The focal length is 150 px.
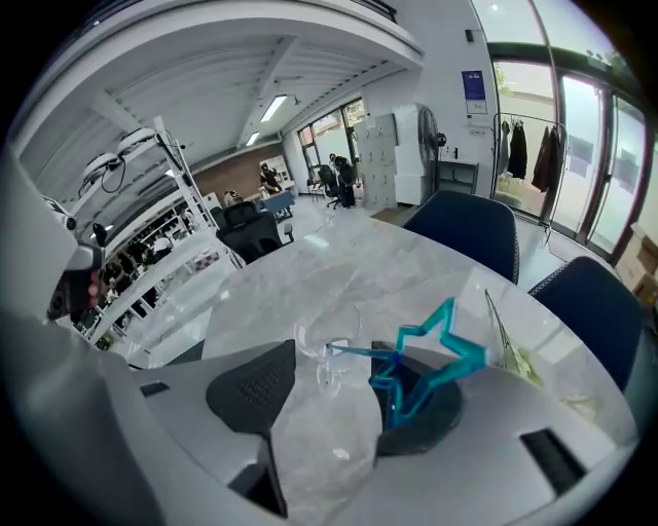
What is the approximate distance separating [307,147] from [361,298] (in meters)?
6.32

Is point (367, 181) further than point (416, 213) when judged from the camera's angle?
Yes

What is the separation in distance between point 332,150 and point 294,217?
2.47 m

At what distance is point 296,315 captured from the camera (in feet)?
1.10

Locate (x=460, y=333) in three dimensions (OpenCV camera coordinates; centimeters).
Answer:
(23.1, 12.4, 22.4)

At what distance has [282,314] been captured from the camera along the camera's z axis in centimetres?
34.4

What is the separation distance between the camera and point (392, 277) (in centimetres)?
36.5

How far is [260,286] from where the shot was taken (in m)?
0.44

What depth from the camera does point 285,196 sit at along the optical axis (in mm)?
4144

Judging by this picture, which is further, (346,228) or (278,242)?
(278,242)

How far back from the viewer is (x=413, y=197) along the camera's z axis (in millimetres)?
2596

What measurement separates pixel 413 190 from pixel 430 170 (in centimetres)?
47.9

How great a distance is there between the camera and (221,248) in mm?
1173

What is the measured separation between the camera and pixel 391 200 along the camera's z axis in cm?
311.9

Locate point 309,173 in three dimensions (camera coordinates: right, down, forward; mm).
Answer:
(-872, -3438, 5264)

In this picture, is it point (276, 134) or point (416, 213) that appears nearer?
point (416, 213)

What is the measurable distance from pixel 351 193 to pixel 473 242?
3.95m
